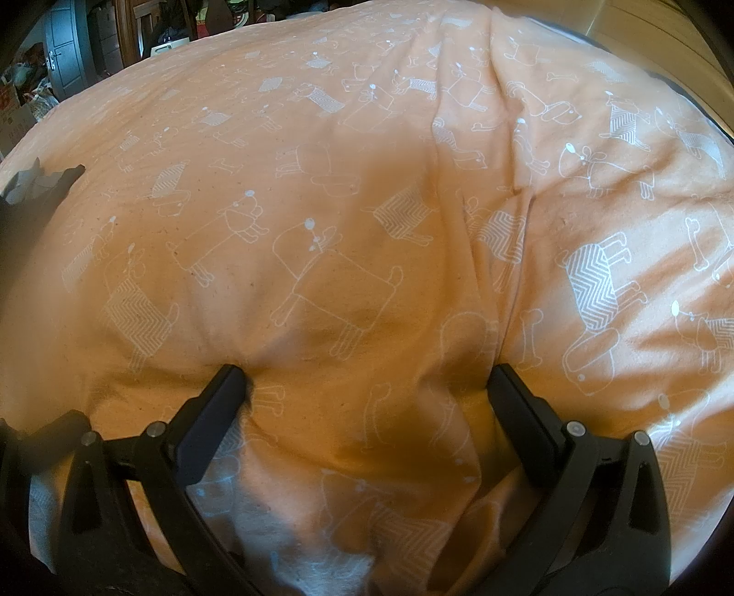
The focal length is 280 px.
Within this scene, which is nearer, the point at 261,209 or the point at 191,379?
the point at 191,379

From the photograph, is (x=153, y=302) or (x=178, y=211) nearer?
(x=153, y=302)

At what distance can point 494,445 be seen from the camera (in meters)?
0.092

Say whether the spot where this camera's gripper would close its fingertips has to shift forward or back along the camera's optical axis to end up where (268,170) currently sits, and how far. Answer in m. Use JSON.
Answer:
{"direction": "forward", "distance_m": 0.034}

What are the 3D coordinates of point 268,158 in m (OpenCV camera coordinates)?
(-0.064, -0.089, 0.170)

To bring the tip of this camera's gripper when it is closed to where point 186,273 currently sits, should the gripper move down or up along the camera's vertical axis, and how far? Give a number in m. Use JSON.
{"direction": "up", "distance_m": 0.043}

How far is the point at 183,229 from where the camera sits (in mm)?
127

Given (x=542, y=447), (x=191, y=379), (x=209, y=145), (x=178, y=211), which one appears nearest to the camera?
(x=542, y=447)

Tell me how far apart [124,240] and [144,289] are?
1.89 inches

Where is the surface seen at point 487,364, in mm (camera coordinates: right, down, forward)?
(50, 30, 100)

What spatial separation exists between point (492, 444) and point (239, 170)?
0.208 metres

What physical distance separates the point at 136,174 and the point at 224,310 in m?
0.168

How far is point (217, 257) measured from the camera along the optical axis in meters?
0.118

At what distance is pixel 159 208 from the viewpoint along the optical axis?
0.446 ft

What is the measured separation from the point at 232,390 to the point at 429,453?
0.252 feet

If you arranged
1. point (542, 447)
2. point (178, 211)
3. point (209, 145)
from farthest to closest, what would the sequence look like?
point (209, 145)
point (178, 211)
point (542, 447)

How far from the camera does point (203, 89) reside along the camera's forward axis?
0.255 metres

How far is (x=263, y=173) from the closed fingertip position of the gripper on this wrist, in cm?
13.1

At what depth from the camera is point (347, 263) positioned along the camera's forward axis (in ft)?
0.395

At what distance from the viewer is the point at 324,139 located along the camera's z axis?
184 mm

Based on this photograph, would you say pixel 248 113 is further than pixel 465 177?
Yes

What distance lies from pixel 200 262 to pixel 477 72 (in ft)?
0.950

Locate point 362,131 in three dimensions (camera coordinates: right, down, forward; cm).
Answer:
(0.0, -11.8, 18.8)

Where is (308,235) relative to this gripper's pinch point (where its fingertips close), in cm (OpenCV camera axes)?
(-2.6, -6.2, 0.1)

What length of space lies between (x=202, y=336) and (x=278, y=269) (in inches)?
1.73

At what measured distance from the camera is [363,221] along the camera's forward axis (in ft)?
0.445

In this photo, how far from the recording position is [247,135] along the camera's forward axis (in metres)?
0.188
